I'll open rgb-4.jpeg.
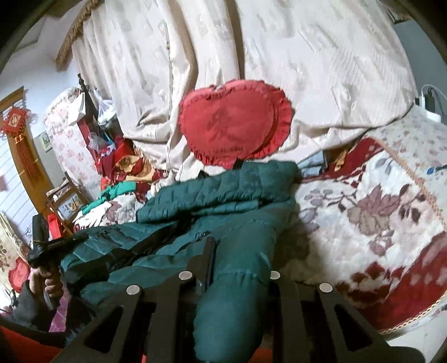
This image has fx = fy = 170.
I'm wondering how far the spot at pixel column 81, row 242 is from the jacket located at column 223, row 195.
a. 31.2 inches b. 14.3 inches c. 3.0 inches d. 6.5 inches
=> b
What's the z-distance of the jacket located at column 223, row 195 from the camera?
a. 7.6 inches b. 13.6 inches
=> b
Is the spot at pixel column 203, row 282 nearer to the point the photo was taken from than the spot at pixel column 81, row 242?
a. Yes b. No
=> a
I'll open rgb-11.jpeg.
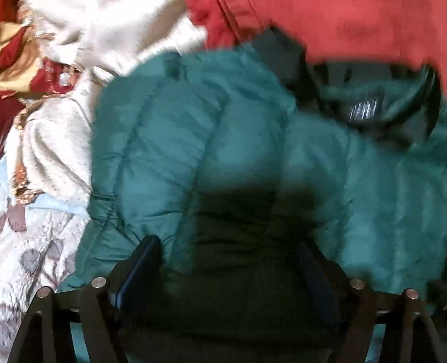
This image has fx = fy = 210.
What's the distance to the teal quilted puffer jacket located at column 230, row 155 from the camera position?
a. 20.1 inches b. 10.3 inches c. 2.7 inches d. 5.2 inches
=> d
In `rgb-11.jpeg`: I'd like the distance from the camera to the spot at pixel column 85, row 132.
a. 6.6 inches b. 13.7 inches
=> a
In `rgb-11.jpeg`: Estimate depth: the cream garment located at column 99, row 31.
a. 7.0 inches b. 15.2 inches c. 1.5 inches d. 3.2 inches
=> a
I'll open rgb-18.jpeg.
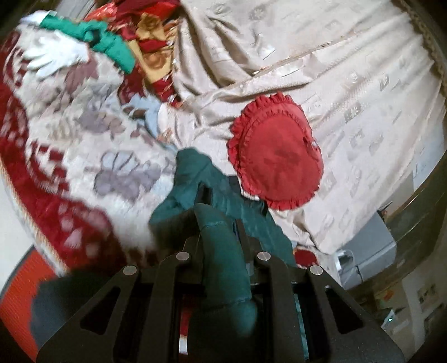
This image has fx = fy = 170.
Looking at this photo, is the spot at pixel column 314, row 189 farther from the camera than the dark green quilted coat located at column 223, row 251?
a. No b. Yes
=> b
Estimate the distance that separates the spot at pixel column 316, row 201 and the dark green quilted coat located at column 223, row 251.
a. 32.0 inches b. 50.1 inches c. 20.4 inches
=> a
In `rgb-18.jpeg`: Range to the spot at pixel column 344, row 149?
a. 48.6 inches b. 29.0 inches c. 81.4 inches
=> b
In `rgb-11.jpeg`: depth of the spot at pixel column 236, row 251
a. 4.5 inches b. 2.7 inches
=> a
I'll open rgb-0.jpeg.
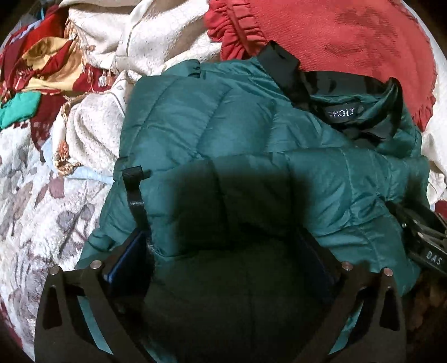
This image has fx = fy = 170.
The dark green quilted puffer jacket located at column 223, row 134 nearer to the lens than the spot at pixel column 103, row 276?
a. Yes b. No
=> b
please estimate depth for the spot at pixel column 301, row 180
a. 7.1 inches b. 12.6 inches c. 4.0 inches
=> c
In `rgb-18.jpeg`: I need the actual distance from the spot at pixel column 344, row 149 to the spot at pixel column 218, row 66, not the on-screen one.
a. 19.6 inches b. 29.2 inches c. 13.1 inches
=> b
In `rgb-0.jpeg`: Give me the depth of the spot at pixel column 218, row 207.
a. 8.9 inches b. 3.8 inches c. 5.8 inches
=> b
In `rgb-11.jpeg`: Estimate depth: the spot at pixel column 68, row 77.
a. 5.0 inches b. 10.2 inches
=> b
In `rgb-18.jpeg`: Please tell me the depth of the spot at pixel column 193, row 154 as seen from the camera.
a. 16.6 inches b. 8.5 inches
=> a
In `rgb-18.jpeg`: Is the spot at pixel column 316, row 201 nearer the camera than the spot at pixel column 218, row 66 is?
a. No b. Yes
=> a
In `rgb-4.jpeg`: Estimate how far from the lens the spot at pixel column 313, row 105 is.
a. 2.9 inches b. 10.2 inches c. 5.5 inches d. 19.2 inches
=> d
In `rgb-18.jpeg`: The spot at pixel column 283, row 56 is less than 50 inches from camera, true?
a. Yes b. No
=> a
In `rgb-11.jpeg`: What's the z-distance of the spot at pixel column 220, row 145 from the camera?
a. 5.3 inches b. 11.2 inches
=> a
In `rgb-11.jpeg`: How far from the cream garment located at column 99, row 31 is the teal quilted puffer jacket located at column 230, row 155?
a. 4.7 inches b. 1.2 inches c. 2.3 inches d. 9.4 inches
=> d
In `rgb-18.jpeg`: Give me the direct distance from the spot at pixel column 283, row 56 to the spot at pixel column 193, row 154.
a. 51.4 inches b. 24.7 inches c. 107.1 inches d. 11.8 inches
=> b
